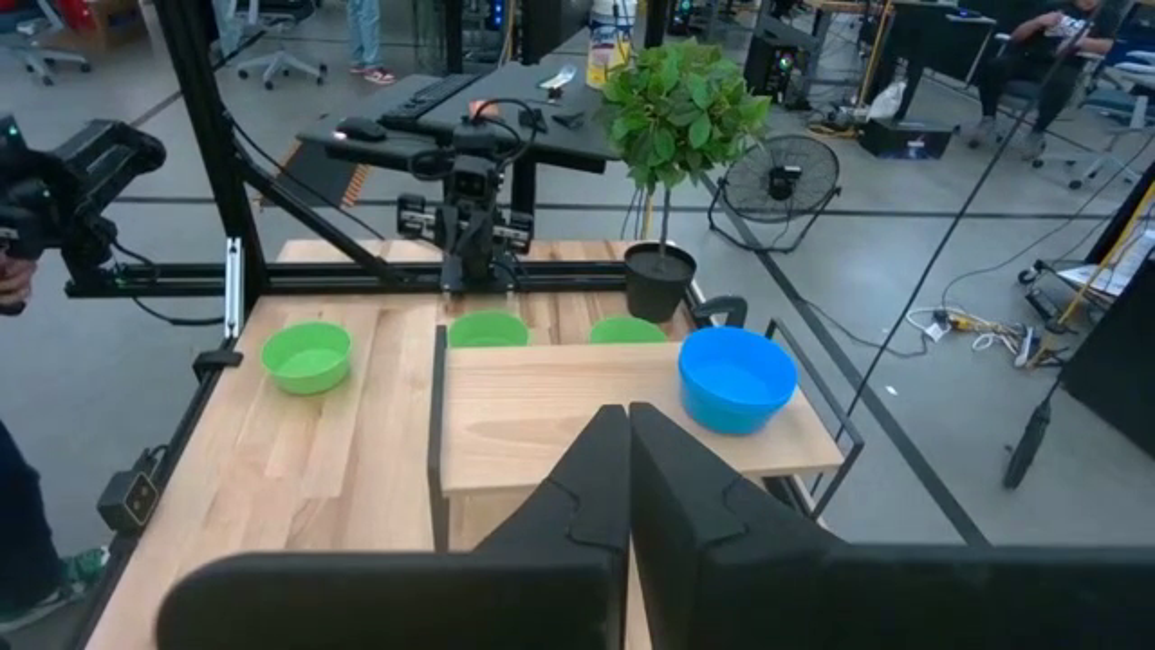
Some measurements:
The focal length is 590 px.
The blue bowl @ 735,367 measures 4.6 inches across.
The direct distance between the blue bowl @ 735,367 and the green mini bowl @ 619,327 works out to 11.3 inches.
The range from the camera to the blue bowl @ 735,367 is 25.4 inches.
